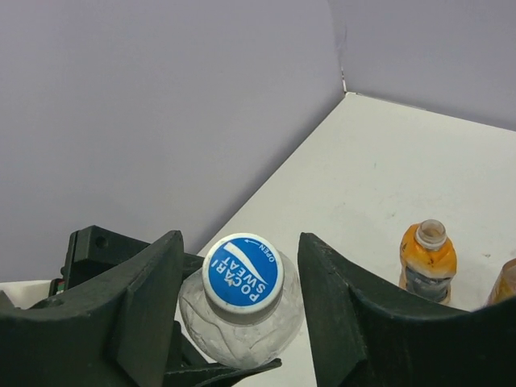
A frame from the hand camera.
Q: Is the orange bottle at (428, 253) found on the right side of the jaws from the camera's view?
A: Yep
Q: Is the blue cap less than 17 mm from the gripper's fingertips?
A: Nope
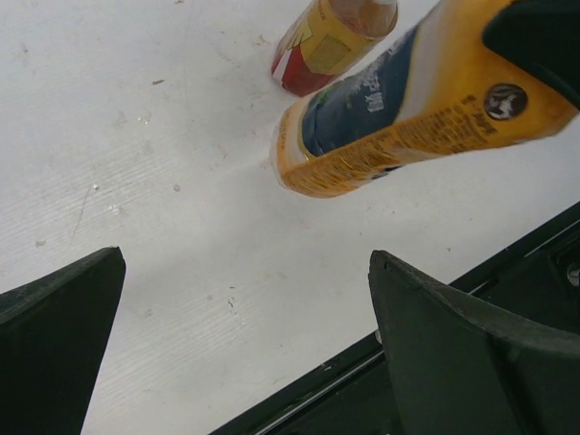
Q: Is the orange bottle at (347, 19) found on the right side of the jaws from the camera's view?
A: Yep
